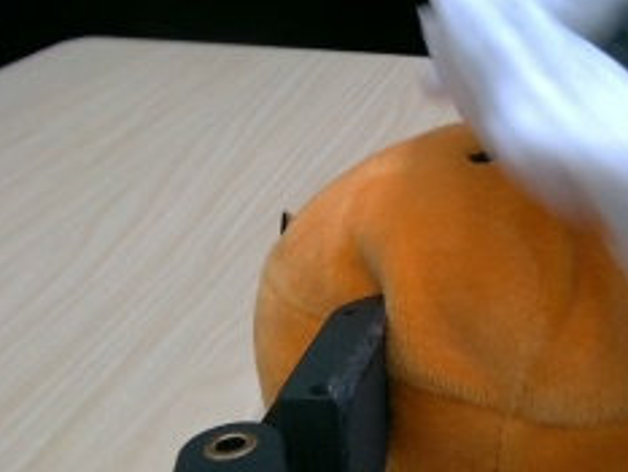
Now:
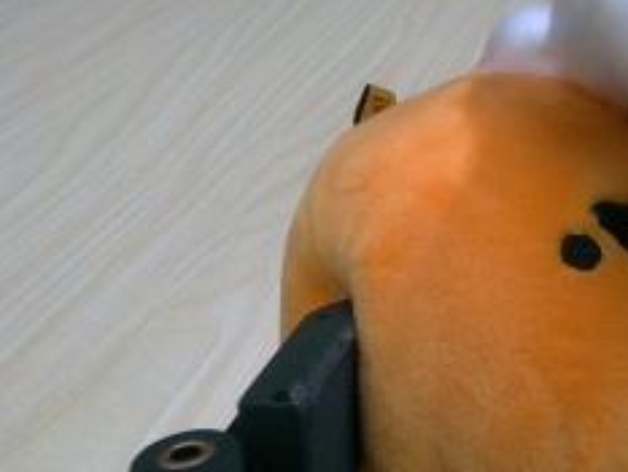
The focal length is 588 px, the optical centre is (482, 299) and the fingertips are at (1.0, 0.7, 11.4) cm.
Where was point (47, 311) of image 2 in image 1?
[78, 398]
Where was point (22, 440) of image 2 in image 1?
out of view
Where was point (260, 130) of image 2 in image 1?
[271, 211]
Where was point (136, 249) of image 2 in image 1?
[160, 332]
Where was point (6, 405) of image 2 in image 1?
out of view
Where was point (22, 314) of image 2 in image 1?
[55, 403]
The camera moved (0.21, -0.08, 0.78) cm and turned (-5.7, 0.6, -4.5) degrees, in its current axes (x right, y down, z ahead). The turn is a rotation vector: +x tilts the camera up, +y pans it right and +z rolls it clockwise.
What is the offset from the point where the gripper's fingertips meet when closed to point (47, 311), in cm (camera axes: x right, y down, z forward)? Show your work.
In image 1: (78, 398)
Lens distortion: small, but the parallax is too slight for a reliable depth
Depth: about 20.4 cm
Right of the camera: about -15.3 cm
Down from the camera: about 0.4 cm
From the fingertips = (right, down, depth) - fingertips = (-15.3, 0.4, 20.4) - (1.0, 0.7, 11.4) = (-16.3, -0.3, 9.0) cm
Would the fingertips close on that exact spot? no
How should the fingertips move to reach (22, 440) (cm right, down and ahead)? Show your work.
In image 1: out of view, so can't triangulate
Depth: about 17.1 cm
Right of the camera: about -13.5 cm
Down from the camera: about 4.2 cm
From the fingertips = (right, down, depth) - fingertips = (-13.5, 4.2, 17.1) - (1.0, 0.7, 11.4) = (-14.5, 3.5, 5.7) cm
Would the fingertips close on that exact spot? no
